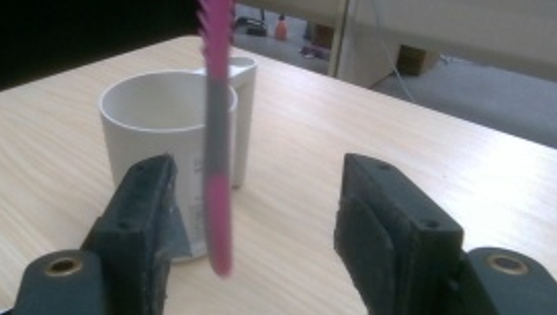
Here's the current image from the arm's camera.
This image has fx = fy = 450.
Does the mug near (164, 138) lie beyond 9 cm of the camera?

yes

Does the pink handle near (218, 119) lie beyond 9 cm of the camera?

yes

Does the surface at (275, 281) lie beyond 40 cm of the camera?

no

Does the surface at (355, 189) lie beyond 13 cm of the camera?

no

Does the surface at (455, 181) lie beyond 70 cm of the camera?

no

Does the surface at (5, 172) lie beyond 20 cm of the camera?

yes

